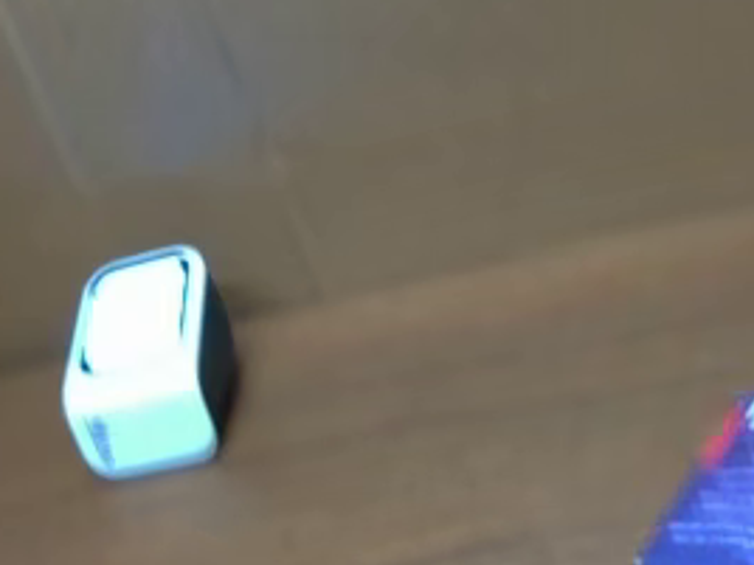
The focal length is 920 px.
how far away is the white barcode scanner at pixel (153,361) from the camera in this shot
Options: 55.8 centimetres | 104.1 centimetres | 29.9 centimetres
55.8 centimetres
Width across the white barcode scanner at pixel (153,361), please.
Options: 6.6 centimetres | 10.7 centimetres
10.7 centimetres
